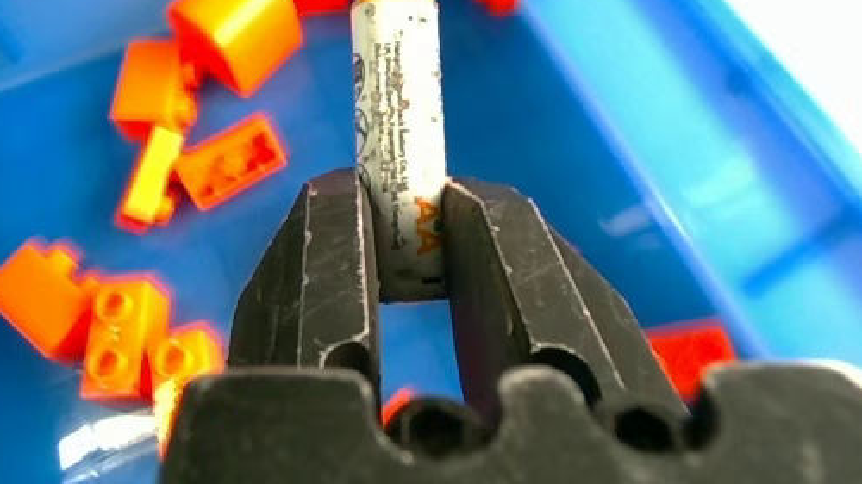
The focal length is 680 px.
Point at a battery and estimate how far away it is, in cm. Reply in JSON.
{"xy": [392, 159], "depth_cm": 10.0}
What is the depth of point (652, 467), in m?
0.049
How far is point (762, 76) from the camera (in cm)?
15.1
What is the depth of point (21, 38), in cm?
22.2
